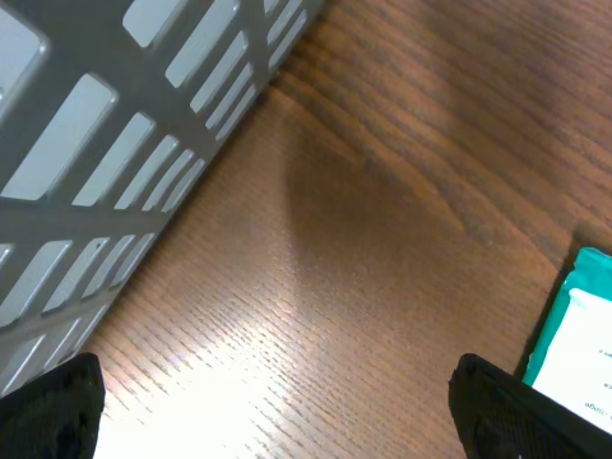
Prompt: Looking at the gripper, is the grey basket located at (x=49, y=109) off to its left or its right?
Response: Left

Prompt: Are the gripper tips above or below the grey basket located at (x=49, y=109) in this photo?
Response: Below

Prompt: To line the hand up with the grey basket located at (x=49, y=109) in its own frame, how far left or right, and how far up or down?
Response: 46 mm left, then 57 mm up

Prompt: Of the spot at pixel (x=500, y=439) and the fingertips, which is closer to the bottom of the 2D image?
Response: The spot at pixel (x=500, y=439)

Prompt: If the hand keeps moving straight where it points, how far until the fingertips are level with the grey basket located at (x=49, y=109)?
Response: 18 mm

